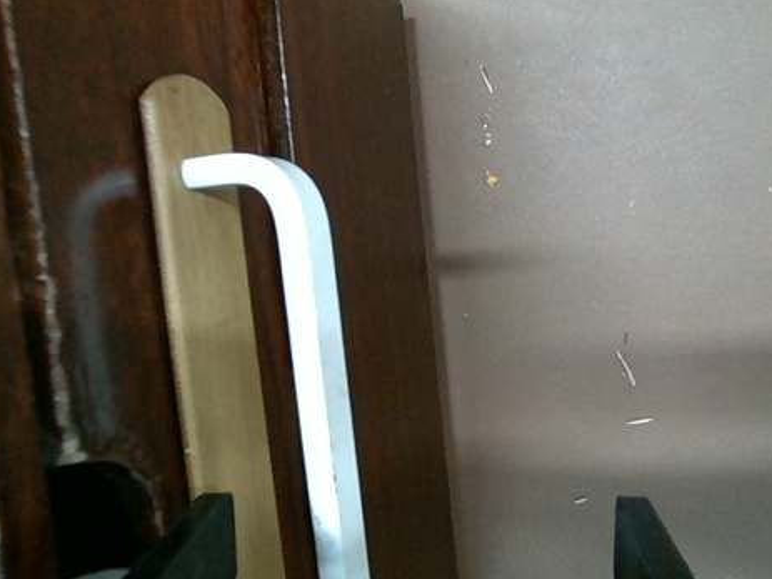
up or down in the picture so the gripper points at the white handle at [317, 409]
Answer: up
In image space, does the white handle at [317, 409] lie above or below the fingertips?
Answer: above
